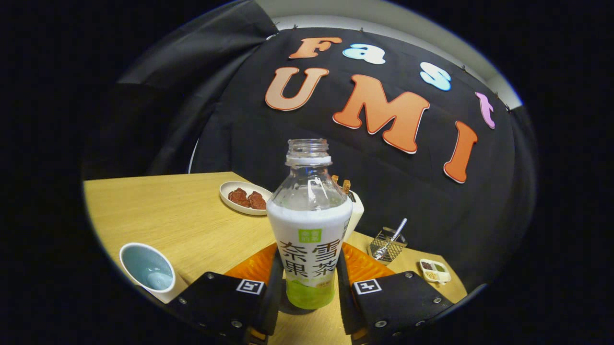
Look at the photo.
Give me the range from the camera to the spot at (409, 134).
=> Looks like 0.444 m.
From this vantage point, how far off is the spot at (223, 259)?
=> The depth is 0.192 m.
Which is closer: the spot at (209, 239), the spot at (361, 246)?
=> The spot at (209, 239) is nearer the lens.
What is the true 3D distance from the spot at (395, 191) to the spot at (223, 259)?
=> It comes to 0.522 m.
From this vantage point, how far off is the spot at (389, 261)?
=> It's about 0.306 m away.
Range to the spot at (395, 191)?
=> The depth is 0.475 m.
What distance is there between the spot at (389, 261) and the spot at (361, 246)?
=> Looks like 0.107 m.
How far from the camera would you say the spot at (368, 155) is?
=> It's about 0.496 m away.
